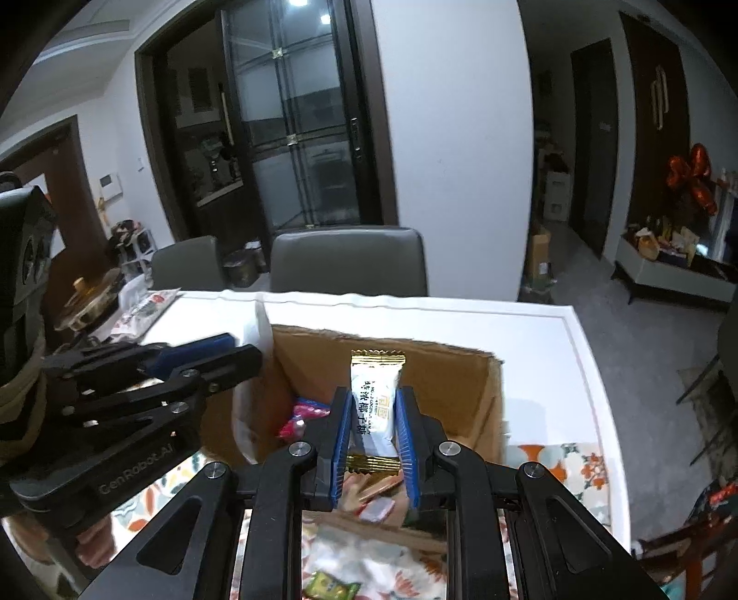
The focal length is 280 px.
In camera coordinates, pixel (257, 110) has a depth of 109 cm.
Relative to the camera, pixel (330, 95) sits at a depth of 100 cm.
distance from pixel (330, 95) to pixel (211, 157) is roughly 202 cm
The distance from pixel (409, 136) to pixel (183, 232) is 163 cm.
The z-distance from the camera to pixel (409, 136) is 99 cm.
